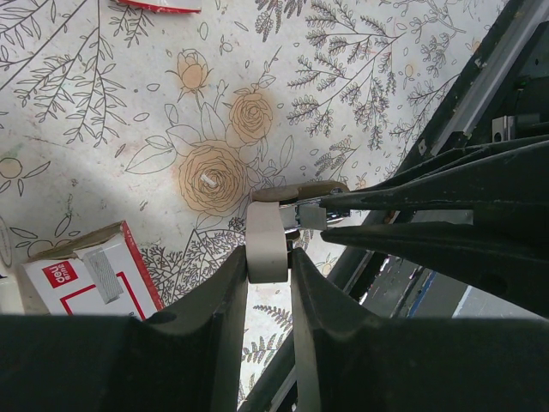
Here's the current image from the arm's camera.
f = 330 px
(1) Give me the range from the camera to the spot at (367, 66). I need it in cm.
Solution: 22.7 cm or so.
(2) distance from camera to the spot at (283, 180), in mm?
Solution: 204 mm or so.
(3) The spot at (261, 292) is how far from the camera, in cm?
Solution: Around 20.7 cm.
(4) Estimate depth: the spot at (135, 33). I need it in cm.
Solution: 15.2 cm from the camera.
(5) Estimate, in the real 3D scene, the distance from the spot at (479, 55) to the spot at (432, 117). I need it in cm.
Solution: Around 8.5 cm, point to point.
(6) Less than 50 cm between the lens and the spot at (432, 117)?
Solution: Yes.
